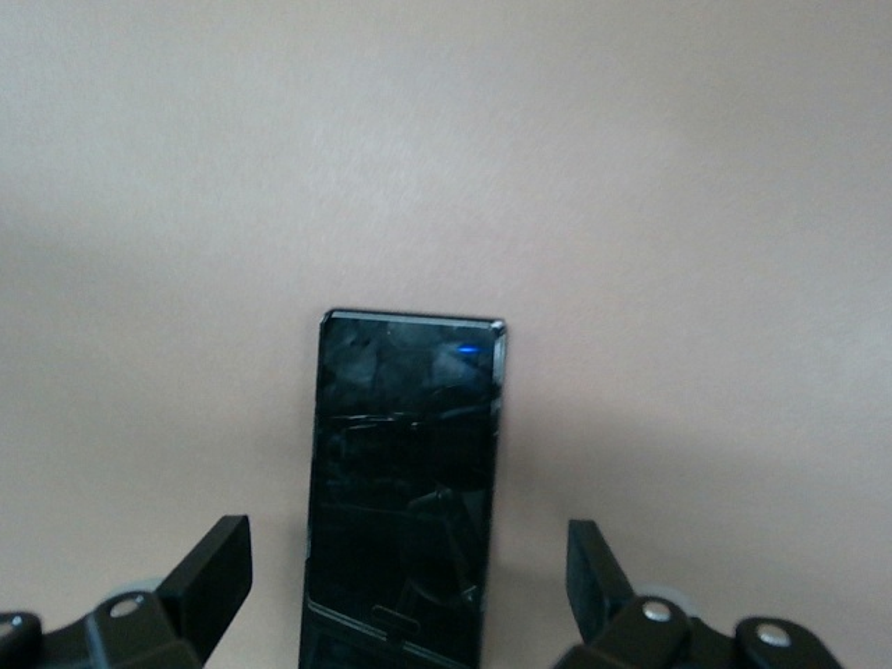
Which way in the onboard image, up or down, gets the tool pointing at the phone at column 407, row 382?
up
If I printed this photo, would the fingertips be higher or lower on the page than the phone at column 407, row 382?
lower
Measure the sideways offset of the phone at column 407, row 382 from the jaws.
left by 0.4 cm
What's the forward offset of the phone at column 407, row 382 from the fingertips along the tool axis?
4.3 cm
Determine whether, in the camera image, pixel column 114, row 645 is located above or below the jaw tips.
below
